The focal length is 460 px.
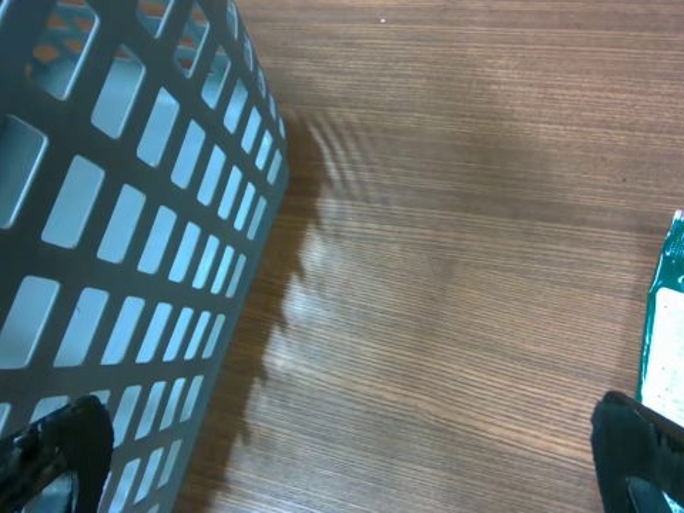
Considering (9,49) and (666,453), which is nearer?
(666,453)

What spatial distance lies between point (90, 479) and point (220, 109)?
0.616 feet

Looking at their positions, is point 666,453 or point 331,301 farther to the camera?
point 331,301

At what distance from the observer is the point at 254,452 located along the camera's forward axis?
300mm

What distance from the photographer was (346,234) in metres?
0.32

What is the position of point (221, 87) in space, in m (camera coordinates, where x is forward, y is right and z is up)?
(0.233, -0.060, 0.085)

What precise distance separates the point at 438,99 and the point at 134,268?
0.775ft

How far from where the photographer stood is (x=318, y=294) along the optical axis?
1.035 ft

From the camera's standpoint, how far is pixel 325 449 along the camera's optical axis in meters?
0.29

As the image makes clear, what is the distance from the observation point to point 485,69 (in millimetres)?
326

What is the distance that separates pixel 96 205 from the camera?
16.7cm

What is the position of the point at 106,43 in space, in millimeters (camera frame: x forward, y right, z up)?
(156, -79, 71)

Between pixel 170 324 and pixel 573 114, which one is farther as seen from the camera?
pixel 573 114

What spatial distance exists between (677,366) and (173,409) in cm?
27.4

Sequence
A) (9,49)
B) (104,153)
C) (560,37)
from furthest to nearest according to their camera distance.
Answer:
(560,37) → (104,153) → (9,49)

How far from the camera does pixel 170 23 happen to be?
18.2 cm

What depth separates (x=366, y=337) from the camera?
30.0cm

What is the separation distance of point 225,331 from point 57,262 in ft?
0.53

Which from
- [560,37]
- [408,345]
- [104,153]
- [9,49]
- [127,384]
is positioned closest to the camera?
[9,49]

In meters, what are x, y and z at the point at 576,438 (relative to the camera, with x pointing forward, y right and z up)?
(0.257, 0.133, -0.103)

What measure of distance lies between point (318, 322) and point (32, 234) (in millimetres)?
191

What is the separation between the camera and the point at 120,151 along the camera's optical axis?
0.568 ft

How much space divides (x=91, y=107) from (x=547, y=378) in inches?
10.37
